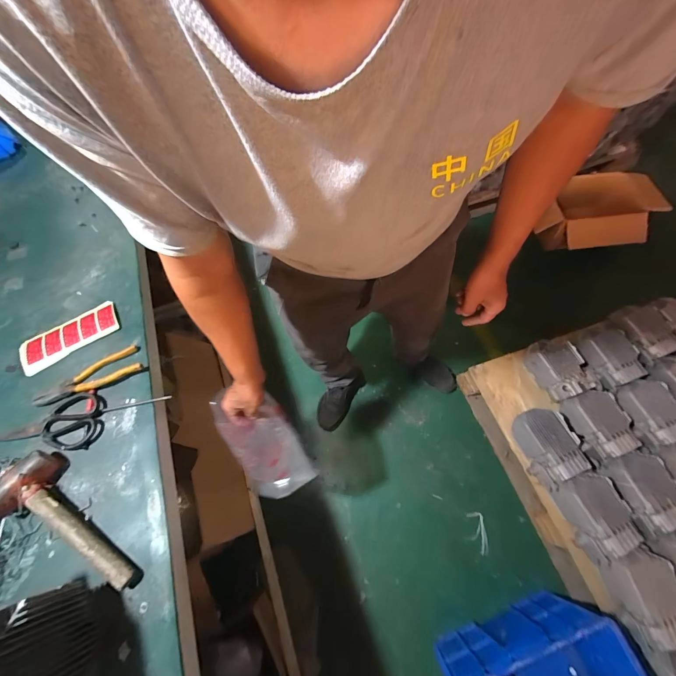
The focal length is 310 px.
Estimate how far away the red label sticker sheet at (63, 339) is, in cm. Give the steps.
Opposite edges: (20, 363), (115, 311)
Physical size across the view ≈ 23.1 cm
Apparent size = √((115 - 20)² + (363 - 311)²) = 108 px
Depth = focal length · physical size / apparent size = 310 · 23.1 / 108 = 66.3 cm
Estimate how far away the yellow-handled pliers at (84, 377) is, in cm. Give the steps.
Opposite edges: (35, 406), (138, 346)
Physical size across the view ≈ 23.2 cm
Apparent size = √((138 - 35)² + (406 - 346)²) = 119 px
Depth = focal length · physical size / apparent size = 310 · 23.2 / 119 = 60.4 cm
